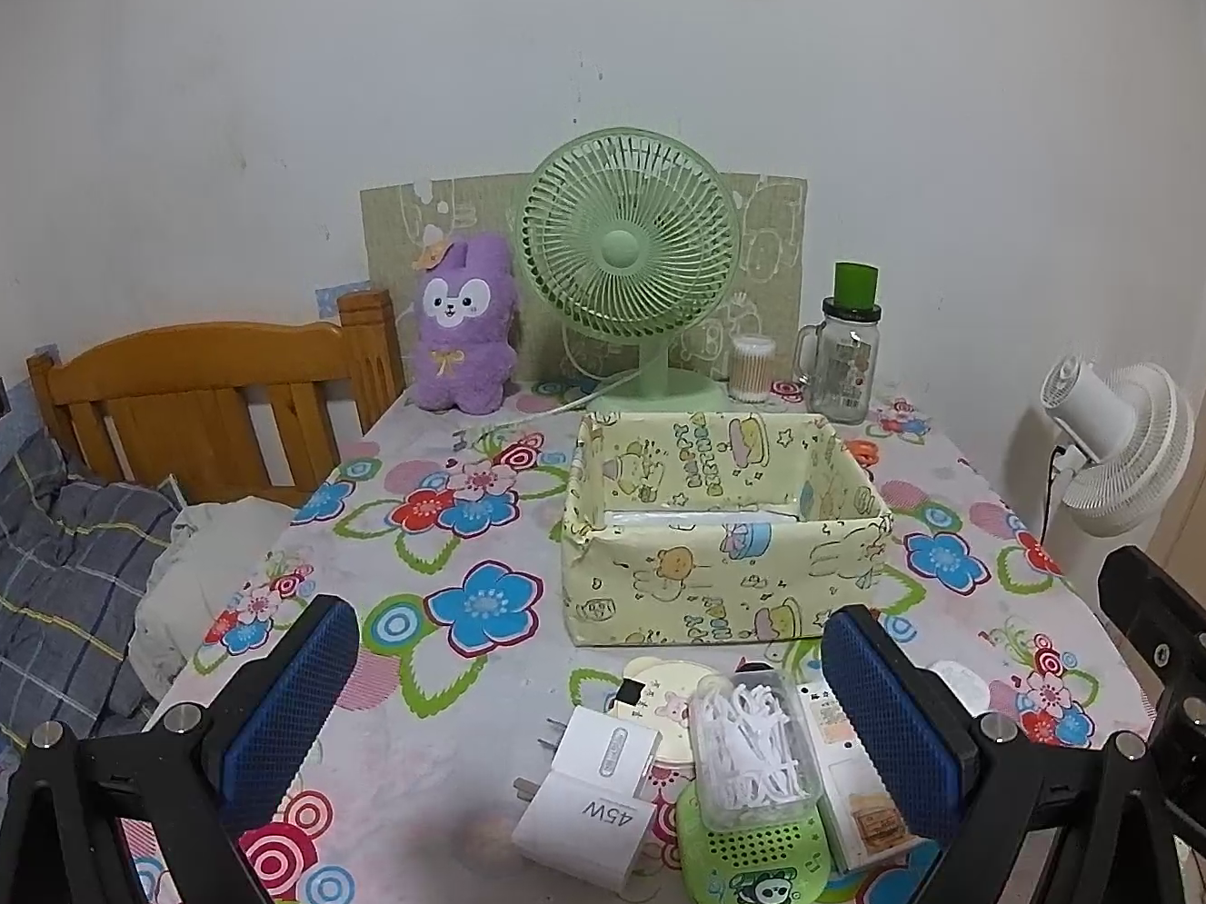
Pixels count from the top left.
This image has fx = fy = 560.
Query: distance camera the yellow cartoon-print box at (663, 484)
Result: 44.9 centimetres
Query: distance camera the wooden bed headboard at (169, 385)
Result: 77.5 centimetres
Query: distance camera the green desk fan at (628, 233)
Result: 47.4 centimetres
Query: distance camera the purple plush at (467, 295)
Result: 65.4 centimetres
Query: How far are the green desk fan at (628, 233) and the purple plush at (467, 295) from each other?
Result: 25.5 centimetres
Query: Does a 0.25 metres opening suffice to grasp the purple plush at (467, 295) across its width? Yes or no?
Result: Yes
